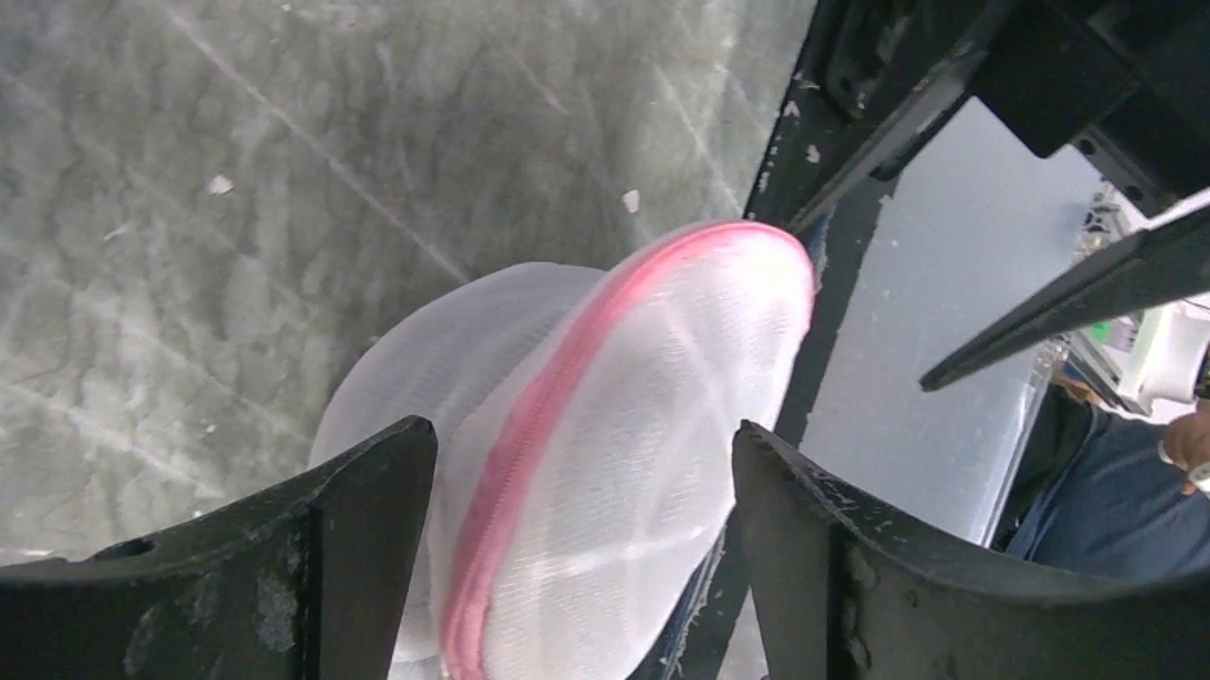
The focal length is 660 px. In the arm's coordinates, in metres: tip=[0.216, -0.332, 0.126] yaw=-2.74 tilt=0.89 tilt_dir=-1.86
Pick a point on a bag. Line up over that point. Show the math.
Bag: pixel (604, 440)
Going straight down, the gripper lands at: (580, 429)
Gap right in the image ≈ 0.005 m
Gap up in the image ≈ -0.003 m
Image right, in the arm's axes = (cos(yaw), sin(yaw)) = (cos(-2.74), sin(-2.74)) = (-0.920, -0.391)
Image up, in the arm's axes = (-sin(yaw), cos(yaw)) = (0.391, -0.920)
Move = gap right × image right + gap up × image up = 0.005 × (-0.920, -0.391) + (-0.003) × (0.391, -0.920) = (-0.006, 0.001) m
Target = tip + move = (0.216, -0.332) + (-0.006, 0.001) = (0.210, -0.331) m
Length of the move = √((-0.006)² + 0.001²) = 0.006 m
Already lined up (within 0.02 m)? 0.006 < 0.02, so yes
